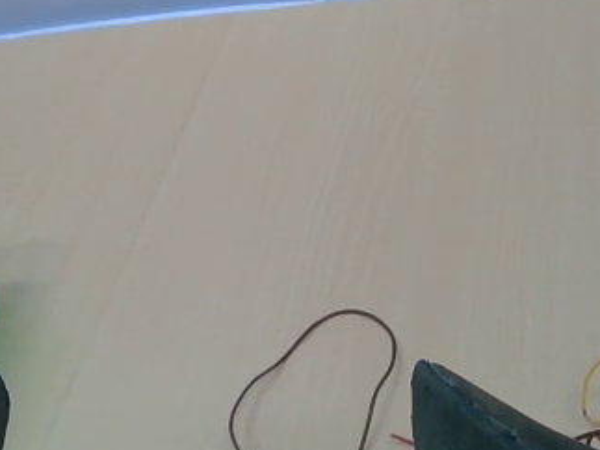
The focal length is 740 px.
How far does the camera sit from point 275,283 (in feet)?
1.378

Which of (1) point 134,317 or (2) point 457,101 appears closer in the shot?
(1) point 134,317

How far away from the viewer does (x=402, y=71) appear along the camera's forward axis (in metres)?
0.518

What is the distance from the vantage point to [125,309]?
0.434m

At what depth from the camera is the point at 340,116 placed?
502 millimetres

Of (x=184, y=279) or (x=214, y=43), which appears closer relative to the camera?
(x=184, y=279)

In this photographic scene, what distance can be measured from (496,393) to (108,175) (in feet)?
1.021

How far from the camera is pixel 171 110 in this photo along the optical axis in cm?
55.5

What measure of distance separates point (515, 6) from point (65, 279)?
357 mm

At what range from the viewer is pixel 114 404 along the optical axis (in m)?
0.390

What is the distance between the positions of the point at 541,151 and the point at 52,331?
1.012ft

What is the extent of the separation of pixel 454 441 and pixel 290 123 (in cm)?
40.4

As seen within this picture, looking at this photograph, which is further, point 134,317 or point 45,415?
point 134,317

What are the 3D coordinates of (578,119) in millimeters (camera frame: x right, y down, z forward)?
(161, -60, 448)

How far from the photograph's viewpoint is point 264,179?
0.480 meters

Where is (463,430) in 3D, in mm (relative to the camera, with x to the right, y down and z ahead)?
(26, 32, 116)

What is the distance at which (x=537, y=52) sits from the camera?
0.495 metres
